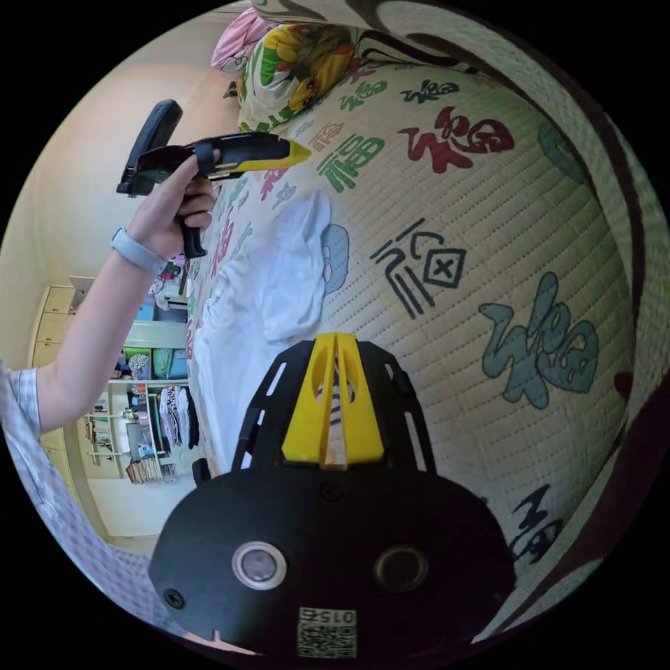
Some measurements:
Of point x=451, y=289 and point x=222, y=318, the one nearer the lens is point x=451, y=289.
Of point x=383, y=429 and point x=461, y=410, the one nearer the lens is point x=383, y=429.
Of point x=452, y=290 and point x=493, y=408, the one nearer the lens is point x=493, y=408.
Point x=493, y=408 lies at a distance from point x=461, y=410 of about 2.4 cm.
